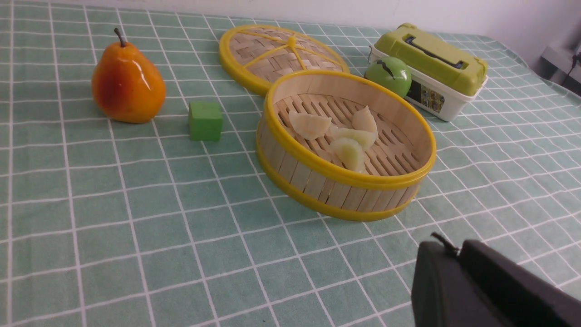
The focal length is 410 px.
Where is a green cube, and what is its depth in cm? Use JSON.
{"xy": [204, 117], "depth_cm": 49.9}
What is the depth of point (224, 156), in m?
0.51
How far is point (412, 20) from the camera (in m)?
1.00
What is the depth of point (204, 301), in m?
0.36
